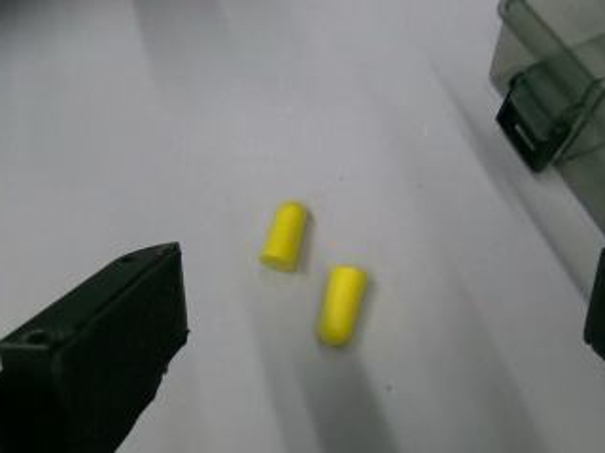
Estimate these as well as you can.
| the yellow earplug near (x=348, y=278) width estimate | 1.1 centimetres. |
| range to the yellow earplug near (x=348, y=278) | 13.5 centimetres. |
| max dimension of the yellow earplug near (x=348, y=278) | 2.5 centimetres. |
